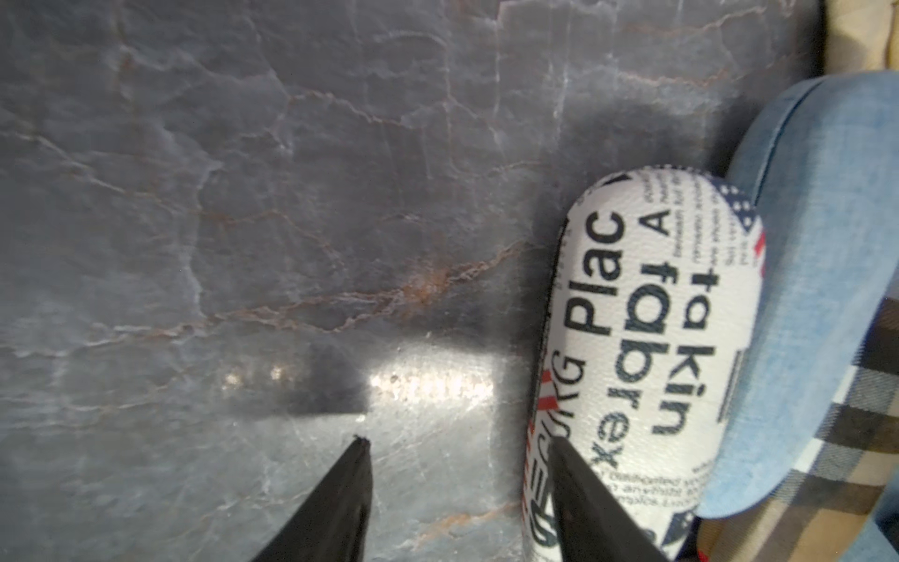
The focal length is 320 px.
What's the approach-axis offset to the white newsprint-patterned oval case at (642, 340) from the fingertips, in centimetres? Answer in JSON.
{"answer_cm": 0.8}
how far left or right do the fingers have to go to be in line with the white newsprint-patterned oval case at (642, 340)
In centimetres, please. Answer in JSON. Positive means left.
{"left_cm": -5.3}
